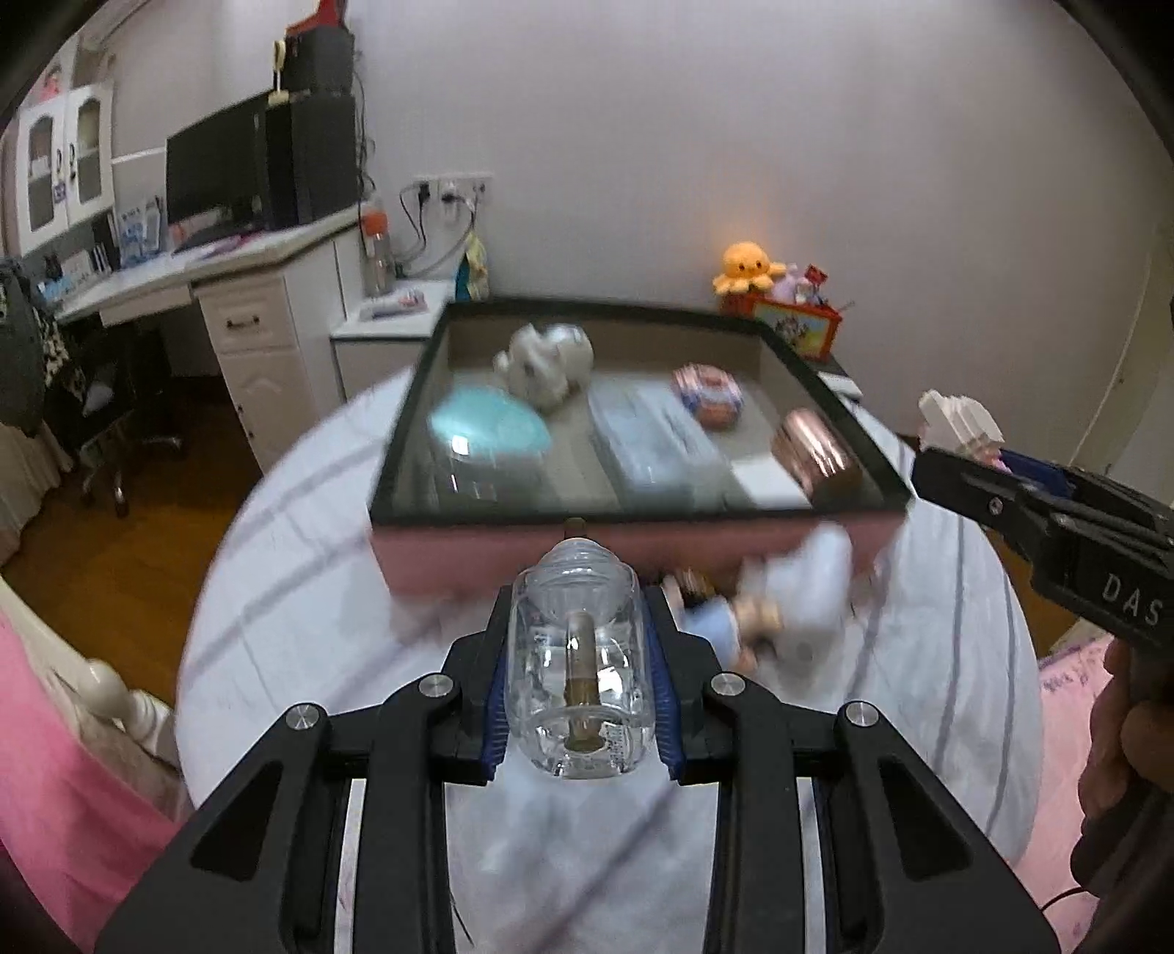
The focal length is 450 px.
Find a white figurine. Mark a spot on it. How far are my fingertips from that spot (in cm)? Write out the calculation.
Where the fingertips would meet: pixel (575, 601), depth ≈ 13.1 cm
White figurine: pixel (540, 369), depth ≈ 29.3 cm
Ahead = object depth − fingertip depth = 29.3 − 13.1 = 16.2 cm
Right of the fingertips ≈ -2.4 cm
Down from the fingertips ≈ -11.0 cm
Straight-line distance = √(ahead² + right² + down²) = √(16.2² + (-2.4)² + (-11.0)²) = 19.7 cm
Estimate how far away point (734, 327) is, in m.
0.370
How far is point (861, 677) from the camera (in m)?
0.183
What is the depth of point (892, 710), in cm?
16.7
